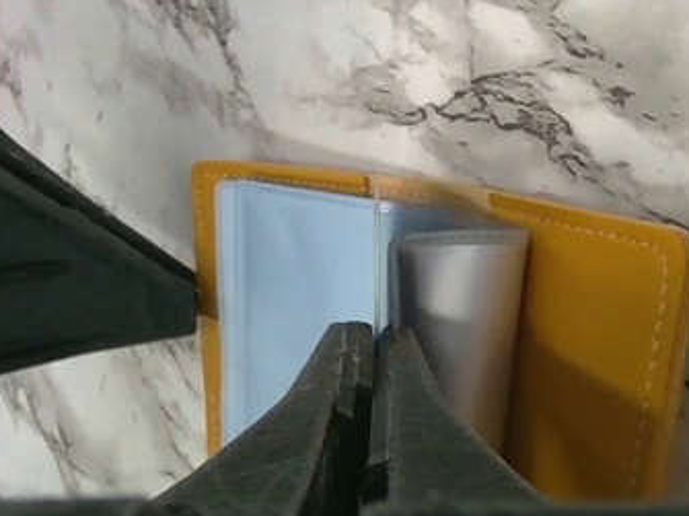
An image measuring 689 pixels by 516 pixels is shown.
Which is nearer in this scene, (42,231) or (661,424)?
(661,424)

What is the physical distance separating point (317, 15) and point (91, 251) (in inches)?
3.26

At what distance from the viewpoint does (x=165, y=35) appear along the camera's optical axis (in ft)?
0.978

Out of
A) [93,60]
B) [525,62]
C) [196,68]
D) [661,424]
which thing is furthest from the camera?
[93,60]

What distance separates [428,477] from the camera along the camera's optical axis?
0.084 meters

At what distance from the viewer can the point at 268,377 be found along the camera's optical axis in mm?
226

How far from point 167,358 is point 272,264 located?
0.341 ft

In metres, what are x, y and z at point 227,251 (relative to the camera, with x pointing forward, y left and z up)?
(0.228, 0.029, 0.002)

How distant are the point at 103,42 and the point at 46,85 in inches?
2.54

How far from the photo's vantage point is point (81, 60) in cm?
35.7

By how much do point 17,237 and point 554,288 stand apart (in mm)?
135

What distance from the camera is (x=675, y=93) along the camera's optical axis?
0.488 ft

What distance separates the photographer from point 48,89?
1.266 ft

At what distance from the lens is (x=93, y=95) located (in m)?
0.348

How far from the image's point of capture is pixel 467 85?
188 mm

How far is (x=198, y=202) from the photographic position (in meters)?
0.240

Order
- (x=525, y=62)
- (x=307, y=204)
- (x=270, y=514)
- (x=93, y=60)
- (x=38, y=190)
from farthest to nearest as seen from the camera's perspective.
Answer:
(x=93, y=60) > (x=38, y=190) > (x=307, y=204) > (x=525, y=62) > (x=270, y=514)

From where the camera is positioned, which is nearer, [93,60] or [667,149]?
[667,149]

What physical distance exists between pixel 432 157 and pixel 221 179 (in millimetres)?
62

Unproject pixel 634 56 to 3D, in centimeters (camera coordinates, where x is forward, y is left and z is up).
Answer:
(15.5, -5.2, 3.6)

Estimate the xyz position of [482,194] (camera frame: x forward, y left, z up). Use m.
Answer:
(0.178, -0.028, 0.013)

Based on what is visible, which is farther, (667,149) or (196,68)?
(196,68)

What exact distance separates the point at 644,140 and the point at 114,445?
255 millimetres
